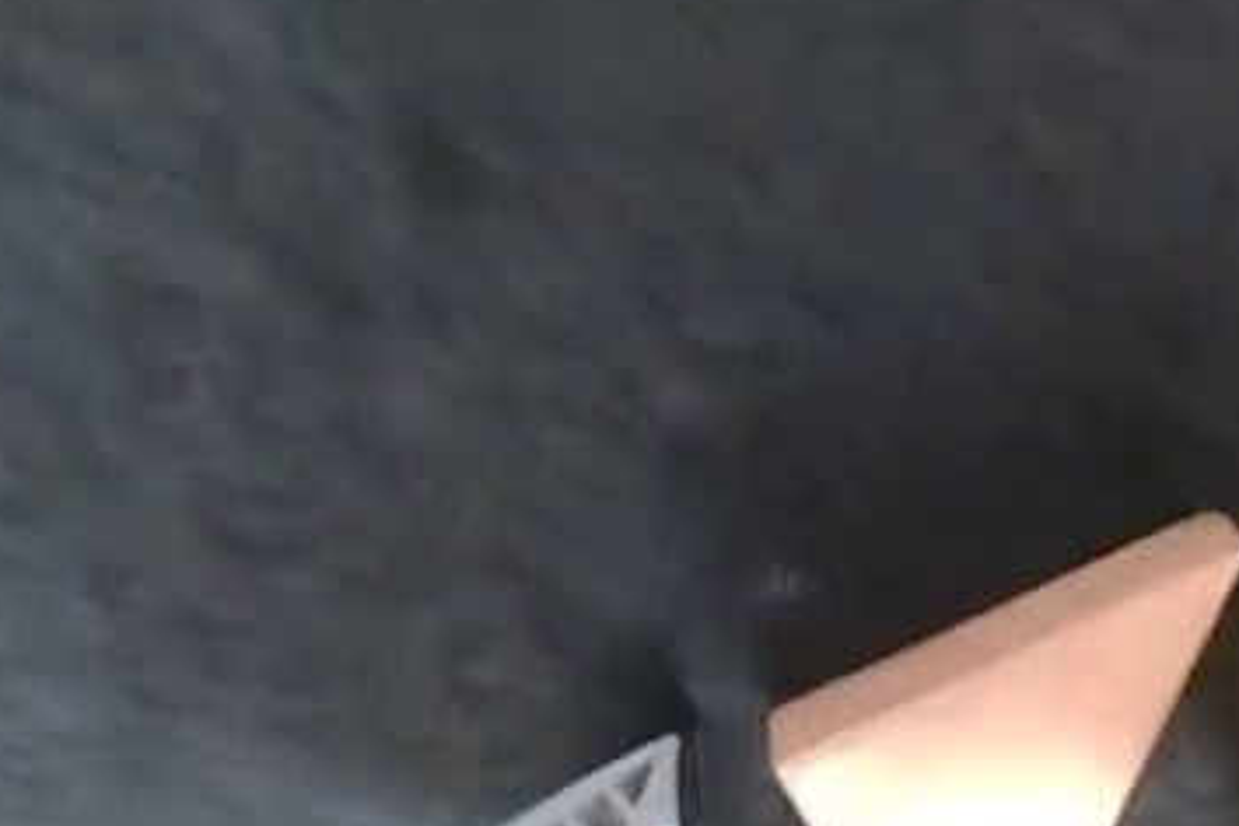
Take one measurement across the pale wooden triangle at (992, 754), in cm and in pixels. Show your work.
Actual size ≈ 2.4 cm
Edges: (840, 679), (1119, 817)
Size in pixels = √((1119 - 840)² + (817 - 679)²) = 311 px
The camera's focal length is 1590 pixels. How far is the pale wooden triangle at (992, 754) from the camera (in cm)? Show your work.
Distance = focal length × actual size / size in pixels = 1590 × 2.4 / 311 = 12.3 cm
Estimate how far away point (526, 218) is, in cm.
9.5
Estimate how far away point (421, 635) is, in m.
0.107
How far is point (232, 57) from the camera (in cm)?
9.1
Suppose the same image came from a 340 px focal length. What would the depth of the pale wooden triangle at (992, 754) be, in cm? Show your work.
Distance = focal length × actual size / size in pixels = 340 × 2.4 / 311 = 2.6 cm
